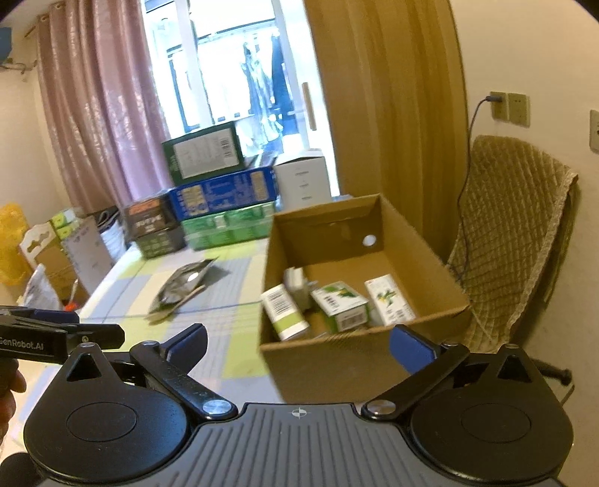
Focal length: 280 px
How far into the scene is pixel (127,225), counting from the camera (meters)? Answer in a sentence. The distance between the lens and pixel (127,225) is 0.714 m.
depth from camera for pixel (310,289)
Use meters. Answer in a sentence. The camera is separated from pixel (310,289) by 0.467 m.
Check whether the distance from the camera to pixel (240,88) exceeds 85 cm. Yes.
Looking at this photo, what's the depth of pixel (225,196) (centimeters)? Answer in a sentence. The distance from the camera to pixel (225,196) is 68.6 cm.
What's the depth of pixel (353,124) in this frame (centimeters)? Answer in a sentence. Seen from the camera, pixel (353,124) lies at a depth of 78.1 cm.
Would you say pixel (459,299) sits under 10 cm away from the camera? No.
